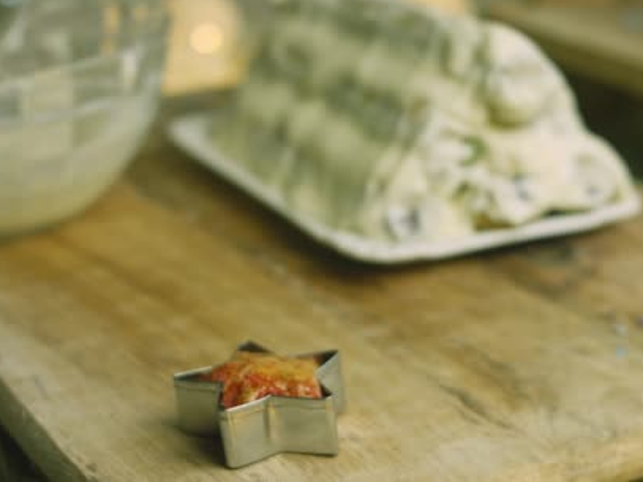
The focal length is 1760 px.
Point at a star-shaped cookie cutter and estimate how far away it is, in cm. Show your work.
Position in the image: (264, 414)
Opposite edges: (179, 414), (343, 410)
Apparent size = √((343 − 179)² + (414 − 410)²) = 164 px
True size ≈ 5.0 cm
Depth = focal length × true size ÷ apparent size = 1760 × 5.0 ÷ 164 = 53.7 cm
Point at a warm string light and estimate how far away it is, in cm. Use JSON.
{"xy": [203, 38], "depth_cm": 104.3}
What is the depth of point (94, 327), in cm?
62.7
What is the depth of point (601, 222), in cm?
68.6
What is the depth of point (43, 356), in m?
0.608
